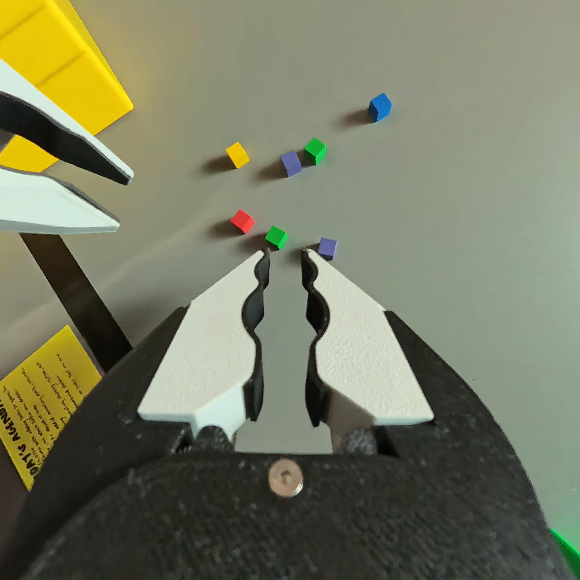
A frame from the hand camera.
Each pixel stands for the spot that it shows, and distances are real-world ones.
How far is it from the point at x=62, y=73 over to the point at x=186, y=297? They're about 5.9 in apart.
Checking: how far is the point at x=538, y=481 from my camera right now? 6.2 in, roughly.
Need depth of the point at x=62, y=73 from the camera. Close to 6.4 in.
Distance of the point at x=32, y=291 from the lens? Close to 8.1 in.
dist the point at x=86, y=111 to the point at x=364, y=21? approx 8.0 in
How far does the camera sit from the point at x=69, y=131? I'd estimate 4.0 in.
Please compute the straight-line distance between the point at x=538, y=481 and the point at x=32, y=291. The distance is about 13.1 in.
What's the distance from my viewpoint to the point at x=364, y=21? Somewhere near 7.7 in.
